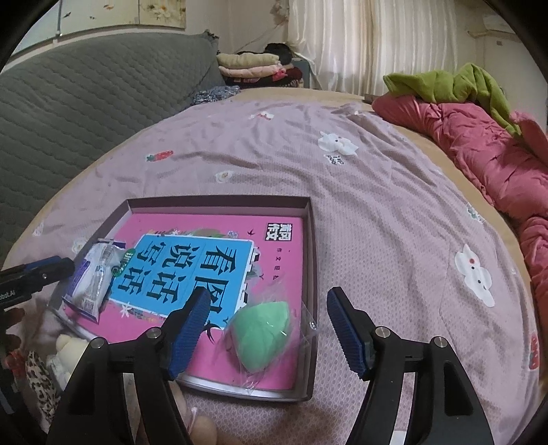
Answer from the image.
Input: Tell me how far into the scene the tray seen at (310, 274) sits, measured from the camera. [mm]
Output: 195 millimeters
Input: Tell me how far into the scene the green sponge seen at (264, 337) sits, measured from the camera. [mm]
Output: 129 millimeters
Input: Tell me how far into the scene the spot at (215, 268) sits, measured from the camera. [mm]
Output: 222 millimeters
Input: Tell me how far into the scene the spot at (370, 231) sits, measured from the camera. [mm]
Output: 247 millimeters
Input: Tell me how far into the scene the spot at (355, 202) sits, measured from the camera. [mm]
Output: 283 millimeters
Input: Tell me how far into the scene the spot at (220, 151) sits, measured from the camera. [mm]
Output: 422 millimeters
